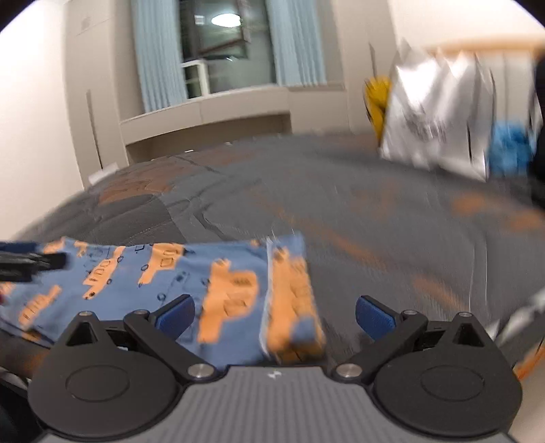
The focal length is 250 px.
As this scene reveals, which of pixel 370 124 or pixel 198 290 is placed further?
pixel 370 124

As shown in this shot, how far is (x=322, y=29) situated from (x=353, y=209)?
2342mm

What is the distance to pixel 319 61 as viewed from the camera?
6.391 feet

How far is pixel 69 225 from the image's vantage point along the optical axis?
0.49 metres

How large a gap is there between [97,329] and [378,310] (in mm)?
116

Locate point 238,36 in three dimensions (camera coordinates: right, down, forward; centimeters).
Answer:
(-34.6, -175.8, 171.5)

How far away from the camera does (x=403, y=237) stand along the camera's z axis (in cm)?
27.3

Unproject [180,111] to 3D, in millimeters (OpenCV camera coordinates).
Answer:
(-732, -928, 1652)

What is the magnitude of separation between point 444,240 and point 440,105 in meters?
0.42

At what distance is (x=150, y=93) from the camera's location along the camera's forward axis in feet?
6.20

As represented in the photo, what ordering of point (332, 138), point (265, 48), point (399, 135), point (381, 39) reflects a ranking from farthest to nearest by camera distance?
1. point (265, 48)
2. point (381, 39)
3. point (332, 138)
4. point (399, 135)

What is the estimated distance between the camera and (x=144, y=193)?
0.62m

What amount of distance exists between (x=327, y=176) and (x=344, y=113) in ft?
5.16

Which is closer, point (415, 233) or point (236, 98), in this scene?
point (415, 233)

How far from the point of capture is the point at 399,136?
59.6cm

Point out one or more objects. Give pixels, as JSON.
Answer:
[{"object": "blue pants", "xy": [191, 290]}, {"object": "legs", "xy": [290, 300]}]

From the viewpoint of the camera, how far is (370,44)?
1526 millimetres

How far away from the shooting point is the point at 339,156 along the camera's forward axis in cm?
70.3
